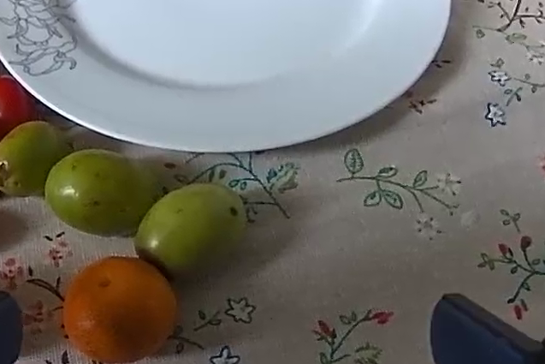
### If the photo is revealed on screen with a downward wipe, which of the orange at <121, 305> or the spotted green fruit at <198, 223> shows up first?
the spotted green fruit

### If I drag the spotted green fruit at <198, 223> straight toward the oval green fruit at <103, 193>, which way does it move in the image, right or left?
left

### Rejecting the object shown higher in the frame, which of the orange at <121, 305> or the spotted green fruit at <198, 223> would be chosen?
the orange

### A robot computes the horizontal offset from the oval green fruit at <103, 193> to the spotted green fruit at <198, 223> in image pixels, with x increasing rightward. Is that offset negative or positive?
positive

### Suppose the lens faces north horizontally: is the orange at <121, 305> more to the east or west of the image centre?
west

